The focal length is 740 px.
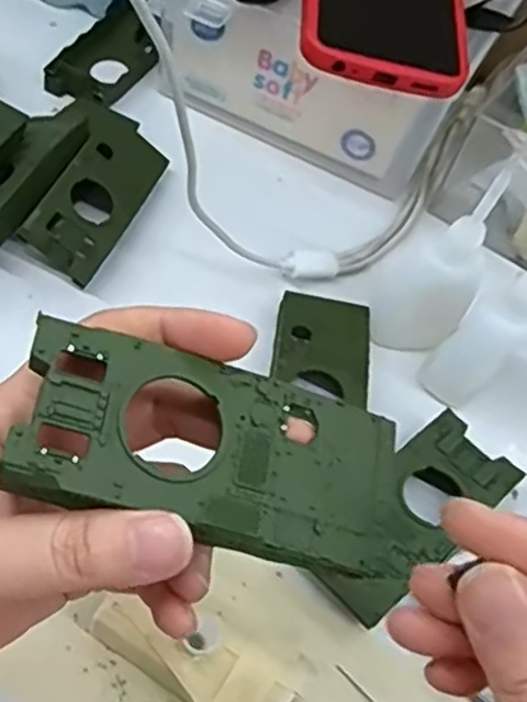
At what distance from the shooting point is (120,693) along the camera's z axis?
0.955 ft

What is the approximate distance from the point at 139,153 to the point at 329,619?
0.280 metres

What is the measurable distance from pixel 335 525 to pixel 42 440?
0.263ft

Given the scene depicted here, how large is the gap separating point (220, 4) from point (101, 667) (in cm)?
34.8

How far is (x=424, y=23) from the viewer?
1.629 ft

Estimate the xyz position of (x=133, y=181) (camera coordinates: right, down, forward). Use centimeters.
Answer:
(-7.8, -9.7, 42.3)

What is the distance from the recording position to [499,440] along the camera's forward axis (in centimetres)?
40.6

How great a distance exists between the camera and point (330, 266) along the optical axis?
1.387 ft

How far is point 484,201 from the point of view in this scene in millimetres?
347

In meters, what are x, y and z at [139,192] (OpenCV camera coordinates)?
(-0.075, -0.091, 0.426)

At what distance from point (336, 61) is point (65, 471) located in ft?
0.894

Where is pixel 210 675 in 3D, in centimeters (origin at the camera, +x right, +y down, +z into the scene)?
(-2.1, 12.3, 27.3)

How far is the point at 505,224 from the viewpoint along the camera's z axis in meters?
0.472

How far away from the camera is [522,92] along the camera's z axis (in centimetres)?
43.6

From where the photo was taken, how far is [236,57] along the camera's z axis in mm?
449

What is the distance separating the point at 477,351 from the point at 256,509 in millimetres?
214

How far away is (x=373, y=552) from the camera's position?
7.97 inches
